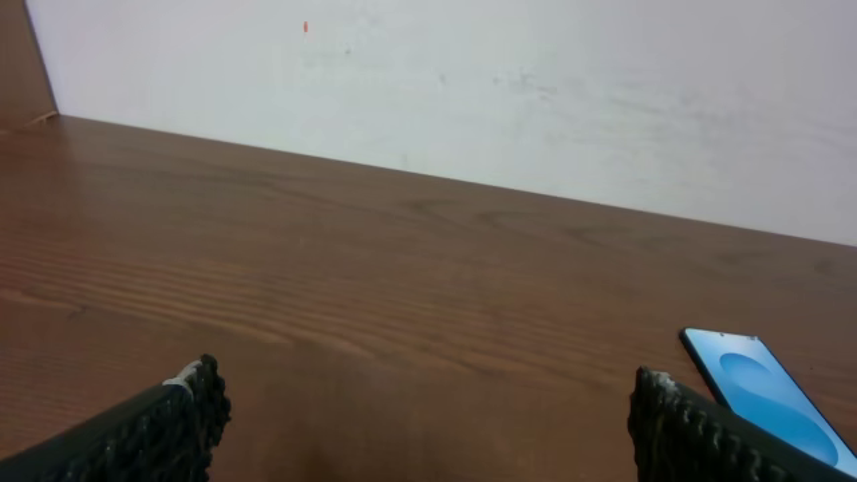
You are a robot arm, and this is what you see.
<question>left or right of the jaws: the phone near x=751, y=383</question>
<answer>Right</answer>
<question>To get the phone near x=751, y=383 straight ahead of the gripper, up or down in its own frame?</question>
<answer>Down</answer>
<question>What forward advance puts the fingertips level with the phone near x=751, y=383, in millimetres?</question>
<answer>186 mm</answer>
